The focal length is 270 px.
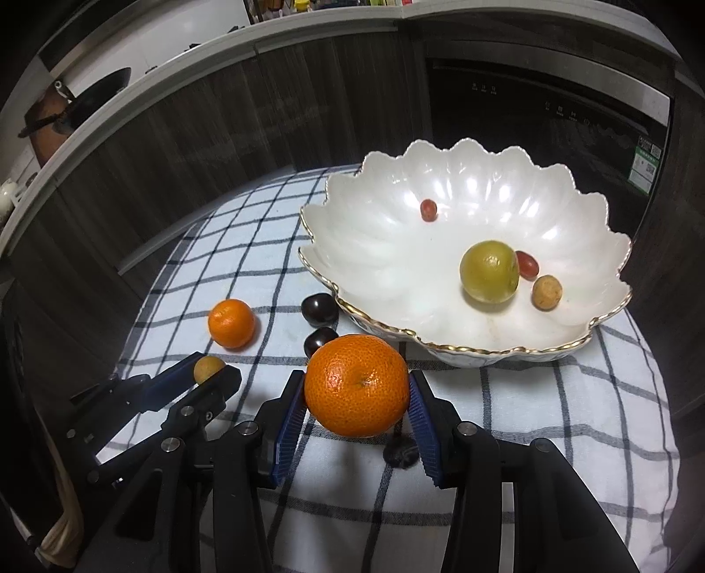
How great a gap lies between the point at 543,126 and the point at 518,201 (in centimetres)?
27.7

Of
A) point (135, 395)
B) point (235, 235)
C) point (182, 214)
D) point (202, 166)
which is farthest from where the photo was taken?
point (182, 214)

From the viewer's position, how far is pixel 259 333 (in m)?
0.234

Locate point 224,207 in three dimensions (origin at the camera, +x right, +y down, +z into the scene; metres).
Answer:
(-0.229, -0.168, 0.415)

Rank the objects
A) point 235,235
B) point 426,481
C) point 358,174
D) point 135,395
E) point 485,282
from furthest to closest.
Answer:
point 235,235, point 358,174, point 485,282, point 426,481, point 135,395

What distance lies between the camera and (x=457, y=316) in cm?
19.8

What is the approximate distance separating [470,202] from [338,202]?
154mm

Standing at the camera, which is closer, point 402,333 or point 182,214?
point 402,333

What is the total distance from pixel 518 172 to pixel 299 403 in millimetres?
315

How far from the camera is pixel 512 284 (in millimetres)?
170

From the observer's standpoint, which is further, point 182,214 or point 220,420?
point 182,214

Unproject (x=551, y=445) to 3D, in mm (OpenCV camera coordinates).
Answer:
(62, 45, 60)

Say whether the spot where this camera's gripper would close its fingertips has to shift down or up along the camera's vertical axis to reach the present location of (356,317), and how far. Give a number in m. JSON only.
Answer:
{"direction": "up", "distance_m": 0.029}

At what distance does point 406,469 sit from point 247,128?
2.218 feet

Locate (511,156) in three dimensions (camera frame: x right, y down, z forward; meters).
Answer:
(0.182, -0.172, 0.245)

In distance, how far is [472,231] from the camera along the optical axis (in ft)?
0.845

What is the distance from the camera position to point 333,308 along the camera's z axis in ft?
0.728

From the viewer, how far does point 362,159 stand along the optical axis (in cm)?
67.6

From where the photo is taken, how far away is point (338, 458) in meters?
0.156

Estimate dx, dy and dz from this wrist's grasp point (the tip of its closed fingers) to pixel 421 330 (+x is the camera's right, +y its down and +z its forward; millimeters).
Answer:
(45, -17, 58)

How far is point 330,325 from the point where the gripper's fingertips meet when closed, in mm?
101

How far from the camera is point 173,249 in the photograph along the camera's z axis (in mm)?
601

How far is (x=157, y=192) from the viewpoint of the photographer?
19.11 inches

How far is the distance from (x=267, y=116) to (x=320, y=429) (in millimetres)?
636

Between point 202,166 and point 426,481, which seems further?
point 202,166

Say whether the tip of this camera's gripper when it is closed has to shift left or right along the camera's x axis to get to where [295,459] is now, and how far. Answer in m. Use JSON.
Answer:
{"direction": "left", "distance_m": 0.042}

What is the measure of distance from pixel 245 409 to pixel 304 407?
0.360 feet
